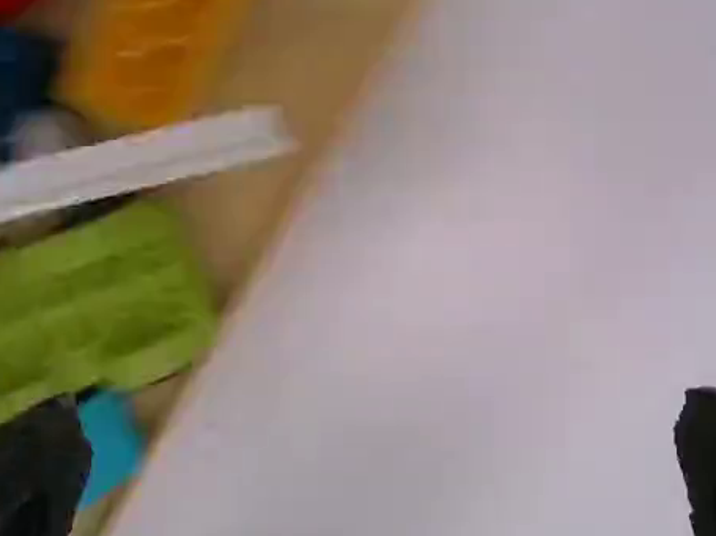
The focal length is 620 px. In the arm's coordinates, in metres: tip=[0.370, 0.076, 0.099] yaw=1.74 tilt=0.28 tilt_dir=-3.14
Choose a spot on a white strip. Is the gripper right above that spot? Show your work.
White strip: pixel (118, 167)
Spot straight below the gripper: (367, 234)
Offset right in the picture ≈ -0.071 m
Offset up in the picture ≈ 0.030 m
Picture right, in the arm's axes = (cos(yaw), sin(yaw)) = (cos(1.74), sin(1.74)) = (-0.168, 0.986)
Picture up, in the arm's axes = (-sin(yaw), cos(yaw)) = (-0.986, -0.168)
Move = offset right × picture right + offset up × picture up = -0.071 × (-0.168, 0.986) + 0.030 × (-0.986, -0.168) = (-0.018, -0.075) m
Target = tip + move = (0.370, 0.076) + (-0.018, -0.075) = (0.352, 0.001) m
Distance to move = √((-0.018)² + (-0.075)²) = 0.077 m
Lined up (within 0.02 m)? 0.077 ≥ 0.02, so no
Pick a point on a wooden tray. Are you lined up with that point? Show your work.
Wooden tray: pixel (323, 120)
Spot straight below the gripper: (367, 234)
Offset right in the picture ≈ -0.014 m
Offset up in the picture ≈ 0.041 m
Picture right, in the arm's axes = (cos(yaw), sin(yaw)) = (cos(1.74), sin(1.74)) = (-0.168, 0.986)
Picture up, in the arm's axes = (-sin(yaw), cos(yaw)) = (-0.986, -0.168)
Move = offset right × picture right + offset up × picture up = -0.014 × (-0.168, 0.986) + 0.041 × (-0.986, -0.168) = (-0.038, -0.021) m
Target = tip + move = (0.370, 0.076) + (-0.038, -0.021) = (0.332, 0.055) m
Distance to move = √((-0.038)² + (-0.021)²) = 0.043 m
Lined up (within 0.02 m)? 0.043 ≥ 0.02, so no
